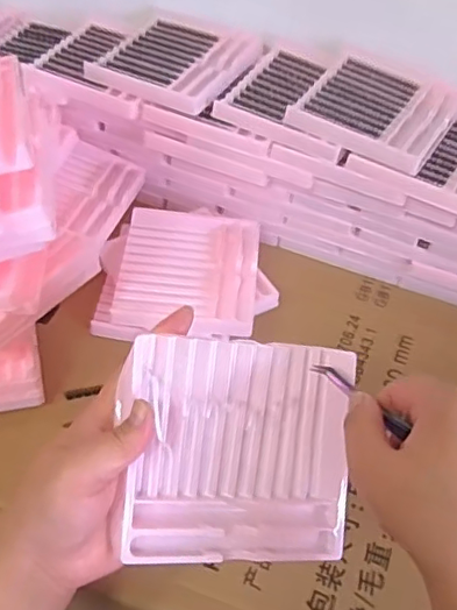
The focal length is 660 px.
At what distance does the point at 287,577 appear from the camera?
488 mm

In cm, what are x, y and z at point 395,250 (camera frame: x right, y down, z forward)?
(16.9, -5.2, 68.3)

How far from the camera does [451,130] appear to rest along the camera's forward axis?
672 millimetres

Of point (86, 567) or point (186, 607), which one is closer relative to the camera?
point (86, 567)

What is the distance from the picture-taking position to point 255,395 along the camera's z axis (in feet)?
1.28

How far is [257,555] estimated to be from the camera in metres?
0.39

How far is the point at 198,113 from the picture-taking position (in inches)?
25.81

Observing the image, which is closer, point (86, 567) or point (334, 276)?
point (86, 567)

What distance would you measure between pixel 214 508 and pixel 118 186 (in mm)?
413

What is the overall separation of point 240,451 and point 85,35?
562 millimetres

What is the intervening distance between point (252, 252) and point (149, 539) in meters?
0.36

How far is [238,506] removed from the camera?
0.39 metres

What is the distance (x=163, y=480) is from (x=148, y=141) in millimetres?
415

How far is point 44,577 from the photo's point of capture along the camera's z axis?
0.35m

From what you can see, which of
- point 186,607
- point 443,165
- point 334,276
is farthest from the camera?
point 334,276

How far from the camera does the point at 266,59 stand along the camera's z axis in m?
0.72

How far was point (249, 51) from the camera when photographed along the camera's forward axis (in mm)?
721

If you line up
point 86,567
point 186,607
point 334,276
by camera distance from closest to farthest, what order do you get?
point 86,567, point 186,607, point 334,276

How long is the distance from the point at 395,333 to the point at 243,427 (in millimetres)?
321

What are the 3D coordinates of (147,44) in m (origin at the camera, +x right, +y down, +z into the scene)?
(-0.090, -0.279, 0.746)

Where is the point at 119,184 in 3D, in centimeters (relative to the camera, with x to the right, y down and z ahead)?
(-11.6, -12.3, 70.3)

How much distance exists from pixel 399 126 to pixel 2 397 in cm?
43.4
